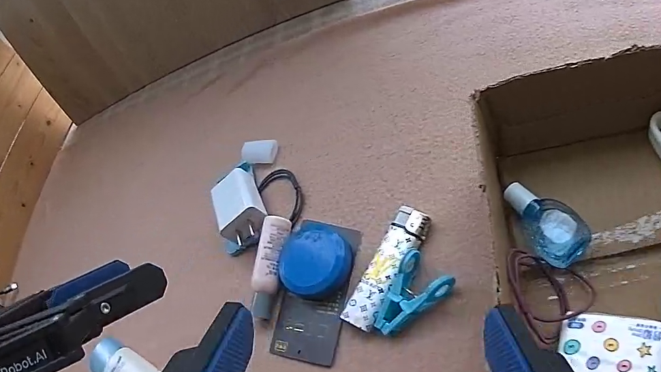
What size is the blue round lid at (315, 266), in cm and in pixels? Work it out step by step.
Real size ≈ 4.9 cm
Endpoints: (315, 226), (315, 298)
Apparent size = 298 − 226 = 72 px
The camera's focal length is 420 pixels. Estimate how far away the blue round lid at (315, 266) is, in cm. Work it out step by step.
Depth = focal length × real size / apparent size = 420 × 4.9 / 72 = 28.6 cm
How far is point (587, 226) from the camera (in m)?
0.203
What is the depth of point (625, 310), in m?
0.187
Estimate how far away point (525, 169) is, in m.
0.249
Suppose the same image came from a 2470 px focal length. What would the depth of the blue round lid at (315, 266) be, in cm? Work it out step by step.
Depth = focal length × real size / apparent size = 2470 × 4.9 / 72 = 168.1 cm
